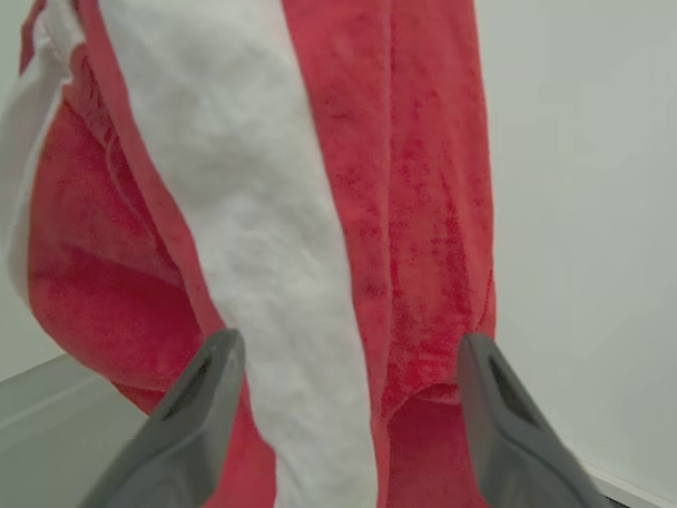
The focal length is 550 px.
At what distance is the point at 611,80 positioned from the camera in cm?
54.4

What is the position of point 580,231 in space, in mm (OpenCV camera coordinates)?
(270, -26, 604)

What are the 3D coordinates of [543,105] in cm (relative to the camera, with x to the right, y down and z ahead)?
(22.0, -15.9, 59.5)

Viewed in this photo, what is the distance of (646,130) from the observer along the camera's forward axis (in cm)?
53.4

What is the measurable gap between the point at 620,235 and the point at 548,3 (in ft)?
0.814

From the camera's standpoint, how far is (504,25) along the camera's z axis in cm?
60.0

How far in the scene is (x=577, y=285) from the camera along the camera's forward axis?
2.045ft

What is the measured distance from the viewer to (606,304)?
606mm

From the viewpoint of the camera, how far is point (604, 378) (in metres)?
0.631

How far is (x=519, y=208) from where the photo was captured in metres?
0.645

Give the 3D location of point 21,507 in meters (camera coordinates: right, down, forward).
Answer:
(-0.395, 0.315, 0.657)

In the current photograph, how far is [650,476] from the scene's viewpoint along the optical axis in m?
0.623

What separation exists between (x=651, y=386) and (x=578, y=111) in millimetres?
317

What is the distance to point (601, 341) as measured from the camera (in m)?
0.621
